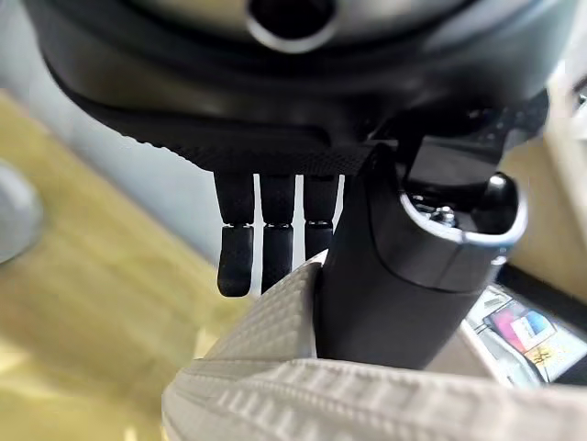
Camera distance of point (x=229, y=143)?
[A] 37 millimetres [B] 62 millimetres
B
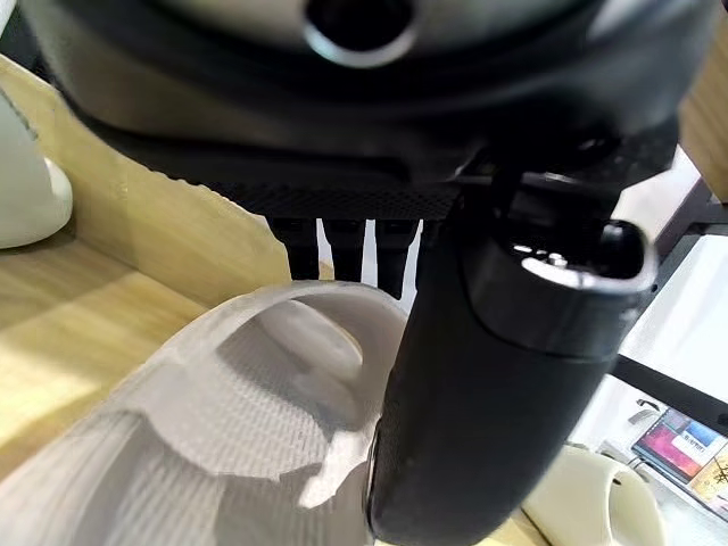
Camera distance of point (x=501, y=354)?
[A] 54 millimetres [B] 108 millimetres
A
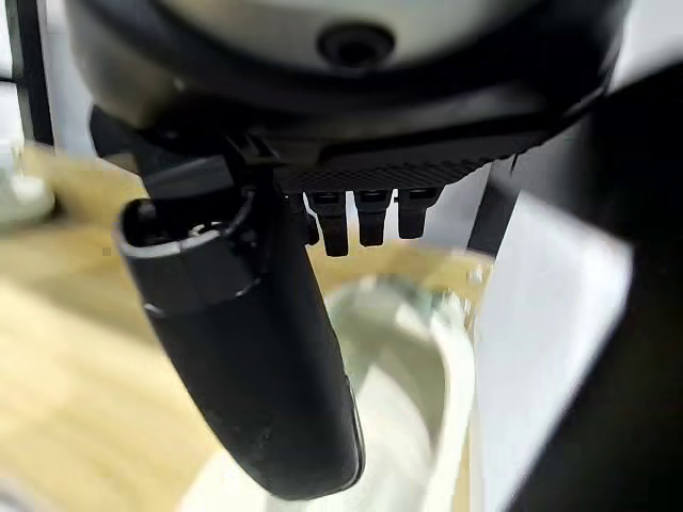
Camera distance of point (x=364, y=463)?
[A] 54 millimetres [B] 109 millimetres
B
